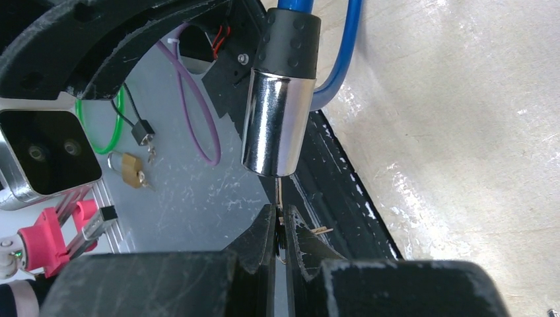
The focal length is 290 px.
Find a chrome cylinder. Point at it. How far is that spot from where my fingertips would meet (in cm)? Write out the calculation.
Where the fingertips would meet: pixel (281, 213), depth ≈ 14.8 cm
Chrome cylinder: pixel (280, 95), depth ≈ 10.0 cm
Ahead = object depth - fingertip depth = 10.0 - 14.8 = -4.8 cm
Right of the fingertips ≈ 0.0 cm
Down from the fingertips ≈ -5.0 cm
Distance = √(ahead² + right² + down²) = √((-4.8)² + 0.0² + (-5.0)²) = 6.9 cm
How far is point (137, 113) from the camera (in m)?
0.487
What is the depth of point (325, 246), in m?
0.088
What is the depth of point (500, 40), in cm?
21.4
